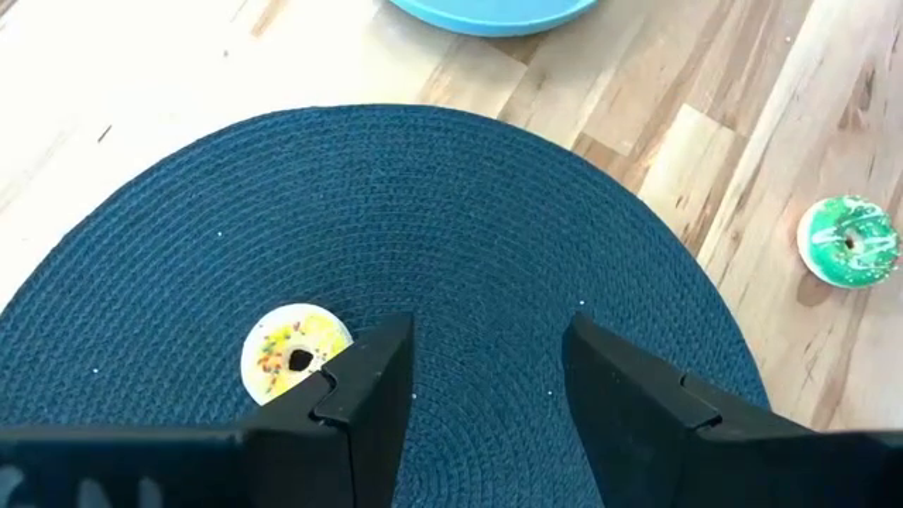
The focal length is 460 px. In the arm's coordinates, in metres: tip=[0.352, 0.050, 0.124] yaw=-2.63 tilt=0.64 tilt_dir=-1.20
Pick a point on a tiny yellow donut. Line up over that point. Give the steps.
Tiny yellow donut: pixel (294, 352)
Going straight down, the gripper lands at: (451, 365)
Gap right in the picture: about -0.074 m
Gap up in the picture: about 0.006 m
Picture right, in the arm's axes = (cos(yaw), sin(yaw)) = (cos(-2.63), sin(-2.63)) = (-0.872, -0.490)
Picture up, in the arm's axes = (-sin(yaw), cos(yaw)) = (0.490, -0.872)
Move = gap right * picture right + gap up * picture up = -0.074 * (-0.872, -0.490) + 0.006 * (0.490, -0.872) = (0.067, 0.031) m
Target = tip + move = (0.352, 0.050) + (0.067, 0.031) = (0.419, 0.081) m
Length of the move = sqrt(0.067^2 + 0.031^2) = 0.074 m
Lined up already (within 0.02 m)? 0.074 >= 0.02, so no
